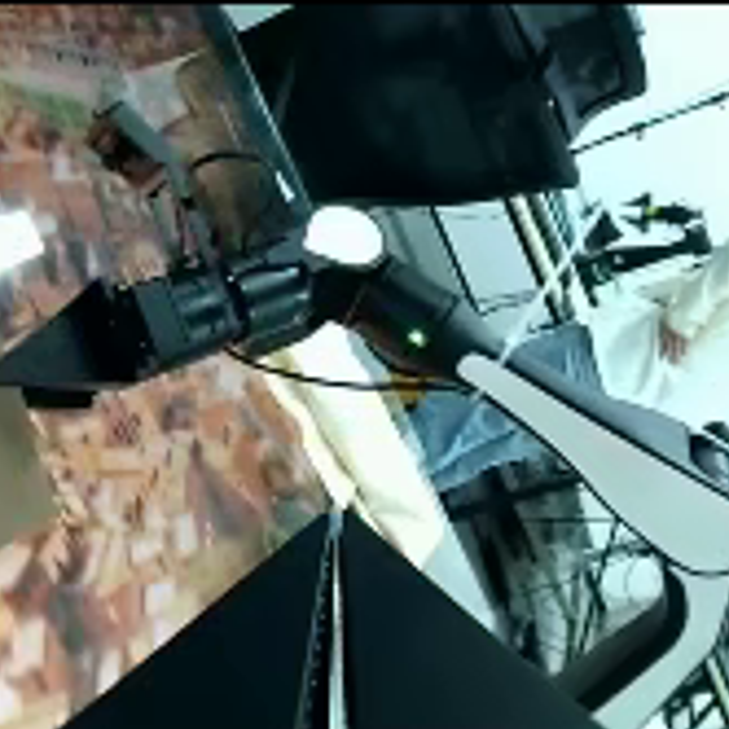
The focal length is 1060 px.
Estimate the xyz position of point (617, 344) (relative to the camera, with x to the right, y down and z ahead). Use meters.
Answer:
(0.585, -0.046, 2.467)

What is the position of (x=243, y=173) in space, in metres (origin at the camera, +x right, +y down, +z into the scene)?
(-0.128, -0.202, 1.117)

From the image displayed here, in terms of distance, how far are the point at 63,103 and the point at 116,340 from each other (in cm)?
34.7

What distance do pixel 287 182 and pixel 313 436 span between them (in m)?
0.36

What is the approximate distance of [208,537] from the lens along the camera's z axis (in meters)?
0.78

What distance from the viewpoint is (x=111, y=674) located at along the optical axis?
627 mm

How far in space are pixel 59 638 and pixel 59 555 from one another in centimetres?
5.0

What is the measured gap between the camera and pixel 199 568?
0.76 meters

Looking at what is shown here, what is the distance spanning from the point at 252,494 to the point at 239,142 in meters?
0.42

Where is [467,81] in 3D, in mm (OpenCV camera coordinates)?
(160, -440, 1652)

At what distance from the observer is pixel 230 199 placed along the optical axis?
1.06 meters

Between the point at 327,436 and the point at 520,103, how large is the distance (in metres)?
0.84

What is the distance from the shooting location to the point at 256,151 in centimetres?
115.9

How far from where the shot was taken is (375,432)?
3.500ft

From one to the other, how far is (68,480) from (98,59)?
1.324 ft

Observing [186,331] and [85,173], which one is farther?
[85,173]

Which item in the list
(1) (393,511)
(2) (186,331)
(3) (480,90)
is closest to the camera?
(2) (186,331)

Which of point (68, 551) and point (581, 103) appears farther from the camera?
point (581, 103)

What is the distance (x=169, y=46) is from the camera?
1.03 meters

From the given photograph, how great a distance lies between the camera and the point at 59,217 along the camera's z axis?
2.427 ft

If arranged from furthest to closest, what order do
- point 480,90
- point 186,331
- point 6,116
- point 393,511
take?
point 480,90
point 393,511
point 6,116
point 186,331

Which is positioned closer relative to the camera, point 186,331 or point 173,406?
point 186,331

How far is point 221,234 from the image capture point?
39.97 inches
